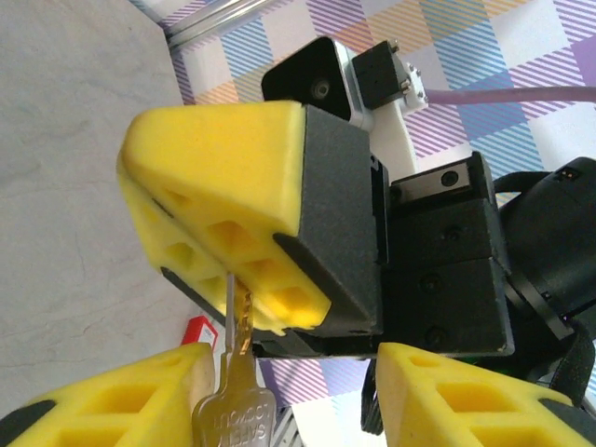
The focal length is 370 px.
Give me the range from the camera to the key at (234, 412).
Roughly 8.2 cm.
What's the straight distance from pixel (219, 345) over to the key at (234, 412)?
Roughly 44.6 cm.
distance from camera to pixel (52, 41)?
Roughly 38.4 cm.
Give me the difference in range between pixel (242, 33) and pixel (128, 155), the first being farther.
Roughly 61.8 cm.
